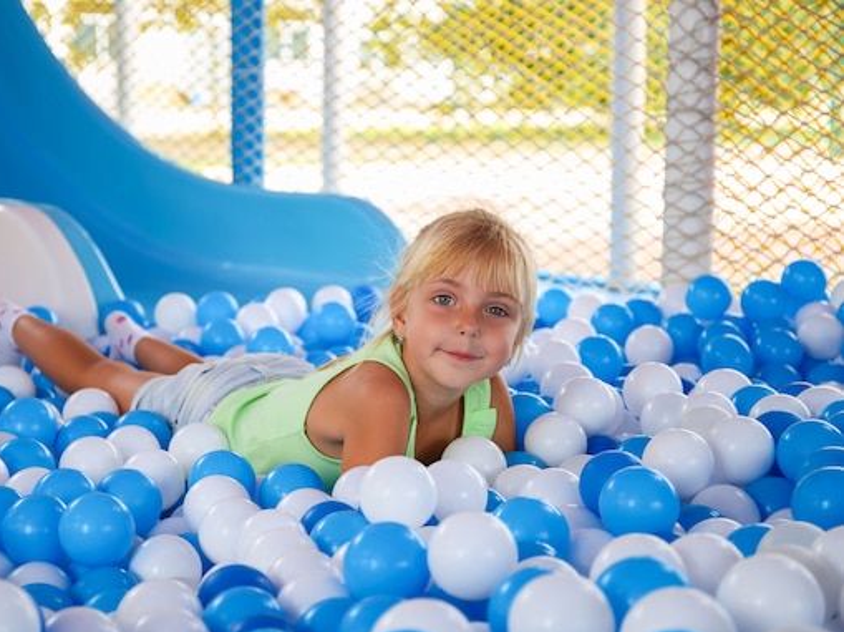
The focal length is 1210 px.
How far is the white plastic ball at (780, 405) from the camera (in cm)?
173.0
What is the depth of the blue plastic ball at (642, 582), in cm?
100.9
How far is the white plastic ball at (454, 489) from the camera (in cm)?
135.2
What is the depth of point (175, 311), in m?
2.65
